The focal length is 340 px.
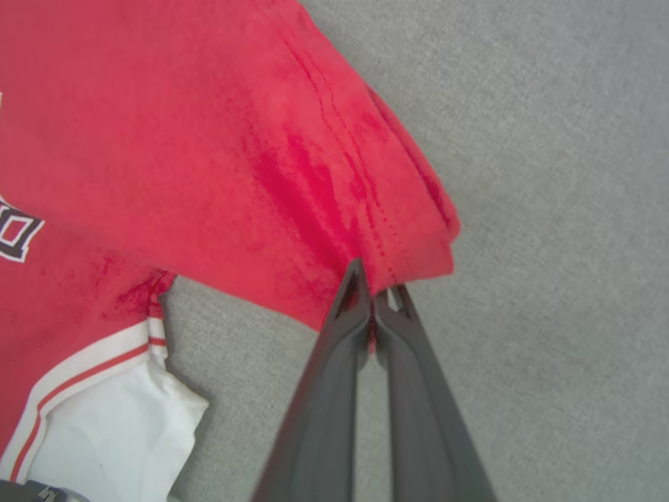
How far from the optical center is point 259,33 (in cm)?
17.3

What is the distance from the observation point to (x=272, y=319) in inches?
7.37

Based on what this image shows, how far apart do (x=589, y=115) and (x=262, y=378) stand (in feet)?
0.779

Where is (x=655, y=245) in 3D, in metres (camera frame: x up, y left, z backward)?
(0.003, -0.188, -0.177)

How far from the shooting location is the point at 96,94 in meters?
0.180

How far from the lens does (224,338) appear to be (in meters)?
0.190

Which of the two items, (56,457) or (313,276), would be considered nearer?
(313,276)

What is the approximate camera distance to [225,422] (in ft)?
0.639

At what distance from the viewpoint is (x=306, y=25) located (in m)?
0.172

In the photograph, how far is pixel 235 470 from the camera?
0.198m

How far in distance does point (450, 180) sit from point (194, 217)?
134mm

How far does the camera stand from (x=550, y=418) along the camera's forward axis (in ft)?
0.601

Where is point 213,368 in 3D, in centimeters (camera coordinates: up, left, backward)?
(-6.4, 6.6, -19.2)

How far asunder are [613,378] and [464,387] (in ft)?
0.298

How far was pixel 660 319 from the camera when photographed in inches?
7.03

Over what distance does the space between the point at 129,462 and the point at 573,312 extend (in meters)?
0.253

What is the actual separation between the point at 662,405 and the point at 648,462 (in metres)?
0.037

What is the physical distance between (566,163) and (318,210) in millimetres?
143

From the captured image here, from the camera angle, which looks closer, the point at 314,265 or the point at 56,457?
the point at 314,265

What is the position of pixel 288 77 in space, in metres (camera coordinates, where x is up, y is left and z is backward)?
(0.084, 0.022, -0.166)
